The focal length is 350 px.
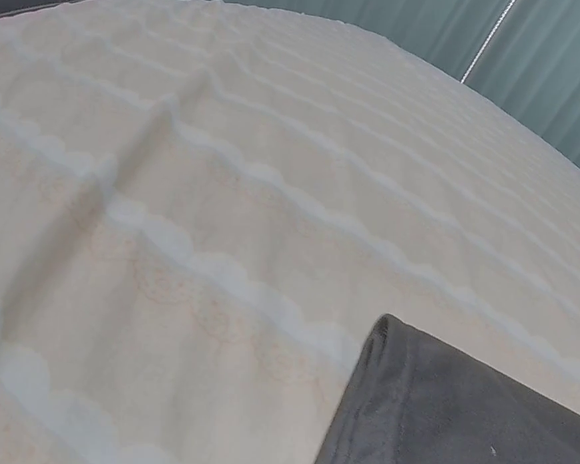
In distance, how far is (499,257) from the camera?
8.69 inches

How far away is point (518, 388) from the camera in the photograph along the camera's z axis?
0.12m

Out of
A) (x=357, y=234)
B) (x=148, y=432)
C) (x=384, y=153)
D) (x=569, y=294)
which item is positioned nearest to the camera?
(x=148, y=432)

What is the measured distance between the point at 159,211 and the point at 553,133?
157.5cm

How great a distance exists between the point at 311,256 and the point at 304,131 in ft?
0.46

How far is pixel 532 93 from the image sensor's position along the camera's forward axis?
3.907 feet

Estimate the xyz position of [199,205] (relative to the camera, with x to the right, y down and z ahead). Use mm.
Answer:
(-44, -13, 177)

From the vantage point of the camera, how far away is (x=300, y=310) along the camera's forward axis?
0.14m

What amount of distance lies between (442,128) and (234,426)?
0.45m

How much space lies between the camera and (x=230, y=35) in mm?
455

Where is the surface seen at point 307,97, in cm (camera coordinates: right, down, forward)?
(1.1, -12.8, 34.2)

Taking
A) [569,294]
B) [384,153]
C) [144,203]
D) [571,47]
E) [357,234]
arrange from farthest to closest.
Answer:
1. [571,47]
2. [384,153]
3. [569,294]
4. [357,234]
5. [144,203]

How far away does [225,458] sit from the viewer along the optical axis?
9.0cm

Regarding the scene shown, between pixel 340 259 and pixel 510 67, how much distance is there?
150.3 cm

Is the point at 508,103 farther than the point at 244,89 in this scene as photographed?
Yes

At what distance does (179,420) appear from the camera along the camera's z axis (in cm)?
9.7

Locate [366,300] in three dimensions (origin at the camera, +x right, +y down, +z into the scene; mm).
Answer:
(34, 30, 154)

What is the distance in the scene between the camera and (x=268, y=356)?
12.1 centimetres

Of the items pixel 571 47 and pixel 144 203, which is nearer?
pixel 144 203

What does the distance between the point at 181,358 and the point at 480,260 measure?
0.630 ft

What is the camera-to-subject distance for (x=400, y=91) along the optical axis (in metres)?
0.52

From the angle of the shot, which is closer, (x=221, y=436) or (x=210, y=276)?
(x=221, y=436)

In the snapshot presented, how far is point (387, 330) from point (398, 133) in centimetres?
26.1
